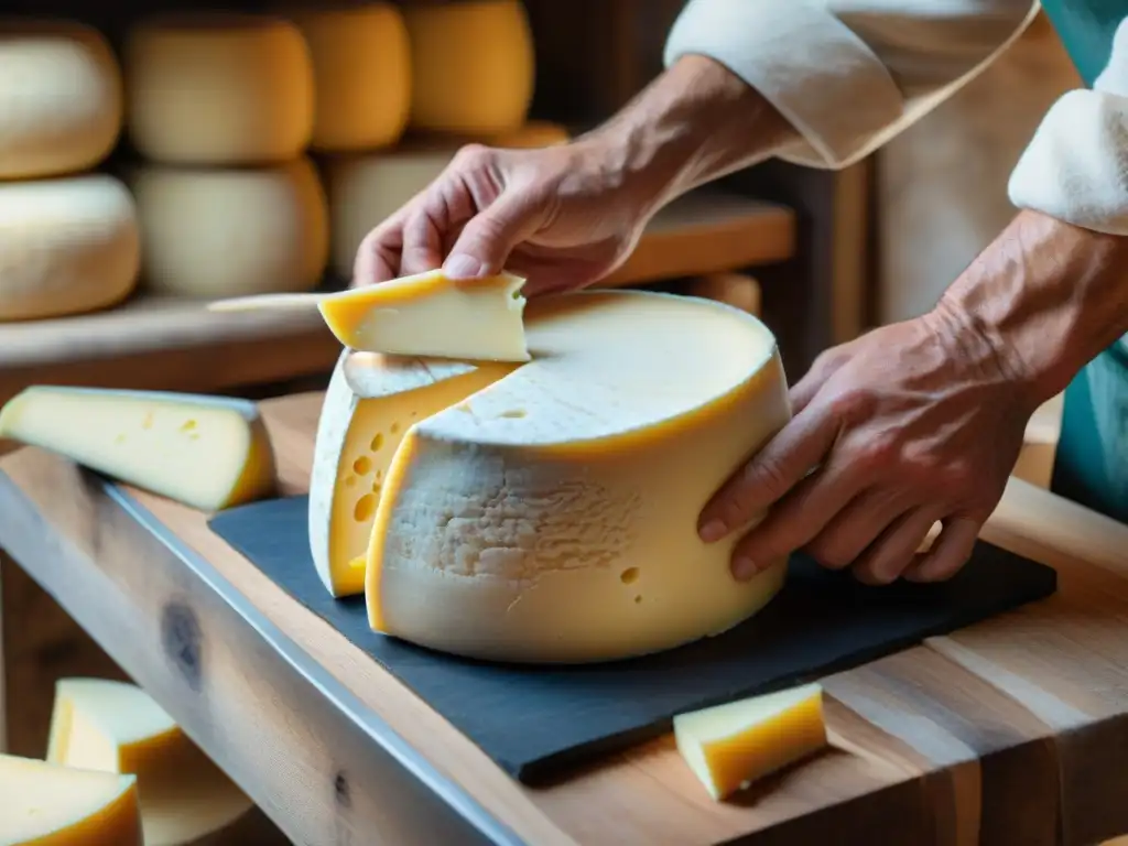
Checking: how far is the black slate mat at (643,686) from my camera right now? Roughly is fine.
Approx. 113 centimetres
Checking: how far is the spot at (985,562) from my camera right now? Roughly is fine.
Approx. 126 centimetres
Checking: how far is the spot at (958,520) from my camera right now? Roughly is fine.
Approx. 120 centimetres
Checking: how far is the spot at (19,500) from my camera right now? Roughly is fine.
Approx. 146 centimetres
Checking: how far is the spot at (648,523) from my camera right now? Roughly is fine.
Approx. 115 centimetres
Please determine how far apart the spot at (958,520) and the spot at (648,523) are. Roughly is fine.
Approx. 16 centimetres
